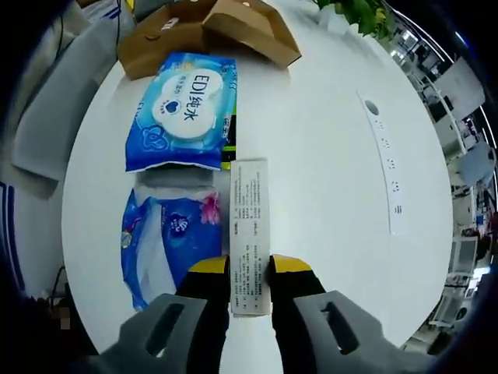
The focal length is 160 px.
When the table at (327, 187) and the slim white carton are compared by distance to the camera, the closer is the slim white carton.
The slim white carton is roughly three centimetres across.
